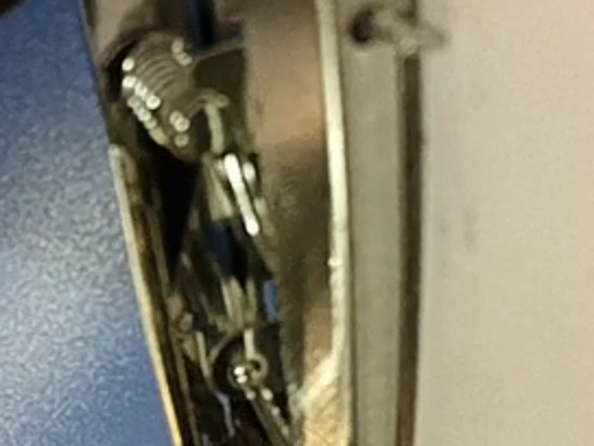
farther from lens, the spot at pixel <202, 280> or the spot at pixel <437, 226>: The spot at pixel <202, 280>.
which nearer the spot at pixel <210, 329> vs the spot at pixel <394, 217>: The spot at pixel <394, 217>.
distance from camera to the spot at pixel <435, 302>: 0.042 m.
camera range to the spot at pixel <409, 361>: 0.047 m.
